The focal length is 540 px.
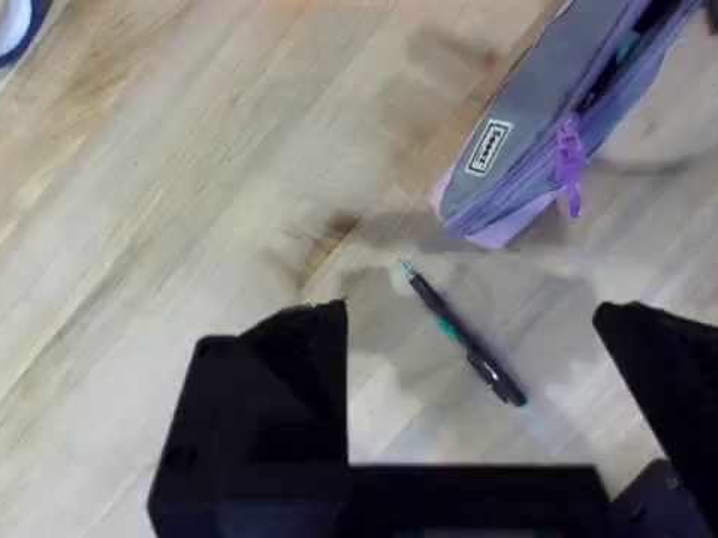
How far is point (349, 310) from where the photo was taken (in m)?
0.441

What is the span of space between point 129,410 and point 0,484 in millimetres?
143

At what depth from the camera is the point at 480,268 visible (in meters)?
0.428

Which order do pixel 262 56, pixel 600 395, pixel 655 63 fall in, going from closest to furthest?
pixel 655 63, pixel 600 395, pixel 262 56

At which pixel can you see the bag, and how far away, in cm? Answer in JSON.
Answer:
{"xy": [578, 121], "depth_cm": 32.3}

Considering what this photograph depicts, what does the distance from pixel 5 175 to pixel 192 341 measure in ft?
0.743

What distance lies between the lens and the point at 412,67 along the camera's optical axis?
0.435 m

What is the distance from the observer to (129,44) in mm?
464

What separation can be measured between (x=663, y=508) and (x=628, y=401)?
7.9 centimetres

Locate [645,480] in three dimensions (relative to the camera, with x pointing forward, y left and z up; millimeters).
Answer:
(407, -213, -157)

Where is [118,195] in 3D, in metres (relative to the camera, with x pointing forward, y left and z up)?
(0.465, 0.207, 0.064)

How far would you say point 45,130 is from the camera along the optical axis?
47.4cm

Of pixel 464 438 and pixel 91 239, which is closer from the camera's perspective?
pixel 464 438

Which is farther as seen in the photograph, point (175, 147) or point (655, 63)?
point (175, 147)

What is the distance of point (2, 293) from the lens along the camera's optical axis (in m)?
0.479

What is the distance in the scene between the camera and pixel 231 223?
453 mm

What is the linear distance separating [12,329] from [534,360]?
447 mm

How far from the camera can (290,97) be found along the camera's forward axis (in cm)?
44.7
